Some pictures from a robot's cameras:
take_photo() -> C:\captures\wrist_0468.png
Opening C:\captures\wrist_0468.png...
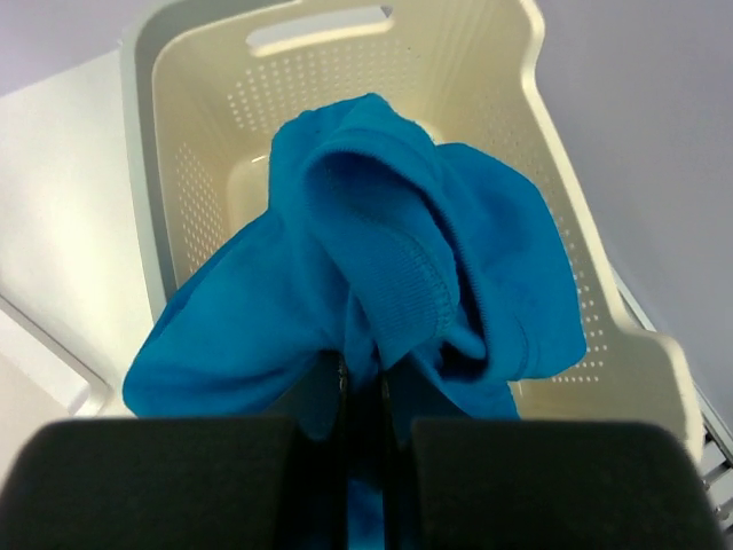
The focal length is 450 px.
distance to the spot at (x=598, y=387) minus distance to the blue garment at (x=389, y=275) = 205 millimeters
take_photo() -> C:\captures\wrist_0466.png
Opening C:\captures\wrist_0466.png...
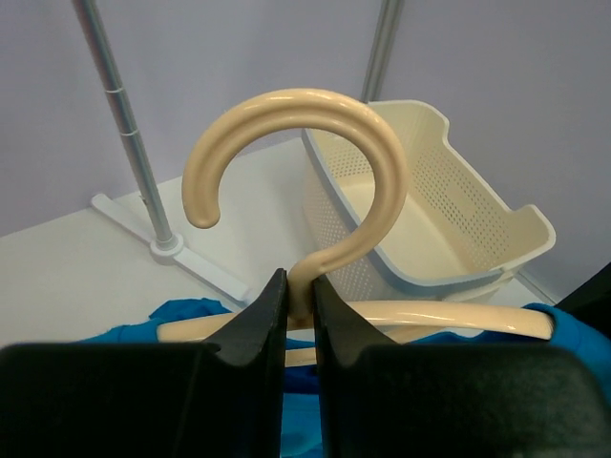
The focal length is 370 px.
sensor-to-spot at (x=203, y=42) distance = 611 millimeters
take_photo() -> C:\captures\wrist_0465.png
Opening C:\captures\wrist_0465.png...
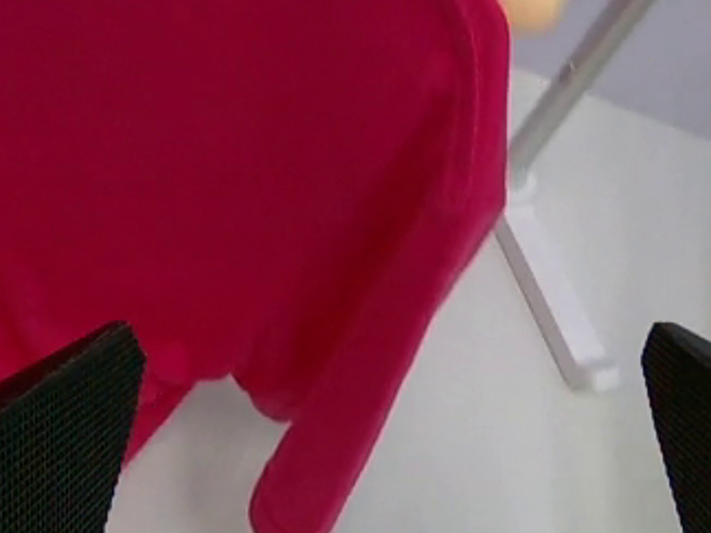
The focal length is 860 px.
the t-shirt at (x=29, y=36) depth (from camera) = 332 millimeters
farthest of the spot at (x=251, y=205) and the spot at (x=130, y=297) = the spot at (x=130, y=297)
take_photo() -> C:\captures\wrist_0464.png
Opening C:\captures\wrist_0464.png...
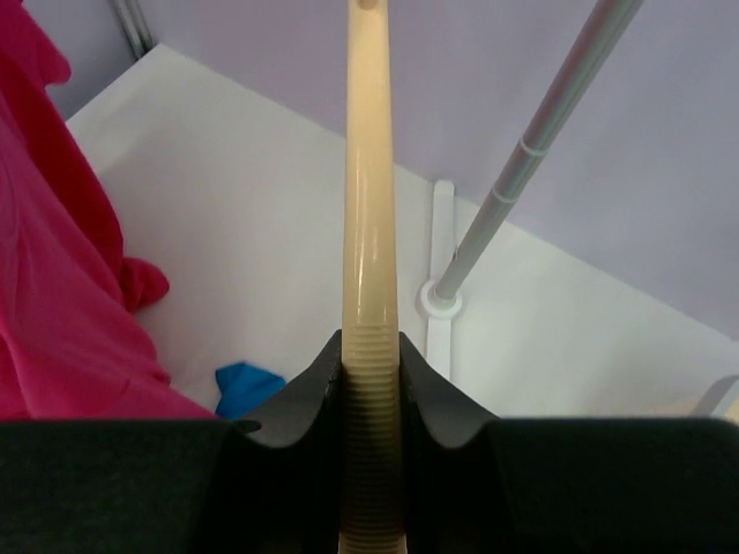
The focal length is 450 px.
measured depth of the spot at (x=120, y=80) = 681 millimeters
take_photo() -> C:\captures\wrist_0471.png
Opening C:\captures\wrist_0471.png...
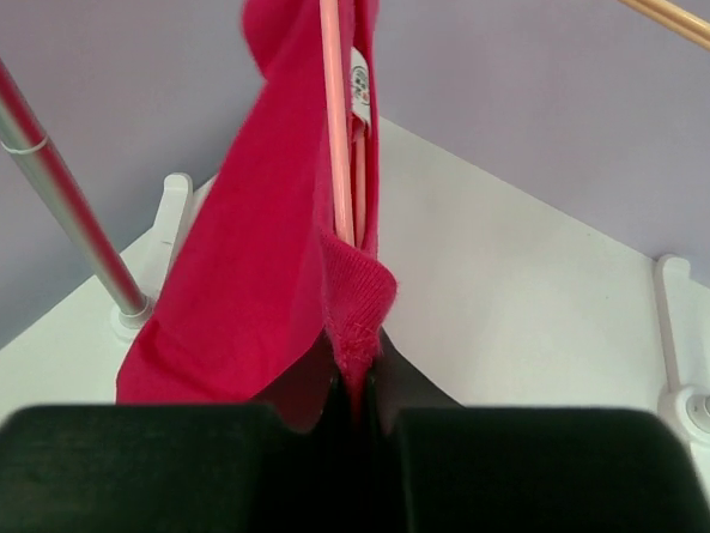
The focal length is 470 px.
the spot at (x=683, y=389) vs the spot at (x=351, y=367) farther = the spot at (x=683, y=389)
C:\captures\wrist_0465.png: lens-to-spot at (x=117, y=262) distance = 391 millimeters
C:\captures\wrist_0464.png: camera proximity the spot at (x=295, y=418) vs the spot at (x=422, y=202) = the spot at (x=295, y=418)
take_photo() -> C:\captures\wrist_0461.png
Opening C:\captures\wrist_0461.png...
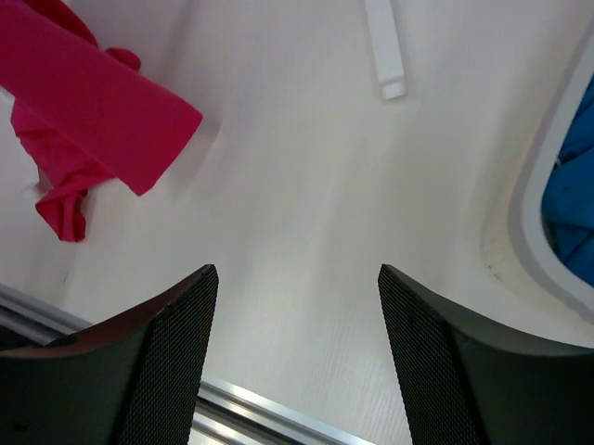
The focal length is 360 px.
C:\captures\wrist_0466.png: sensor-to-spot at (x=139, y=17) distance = 533 millimeters
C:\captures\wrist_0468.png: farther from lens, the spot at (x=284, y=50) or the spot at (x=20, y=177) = the spot at (x=20, y=177)
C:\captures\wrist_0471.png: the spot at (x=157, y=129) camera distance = 527 millimeters
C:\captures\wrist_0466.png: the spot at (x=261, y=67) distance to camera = 707 millimeters
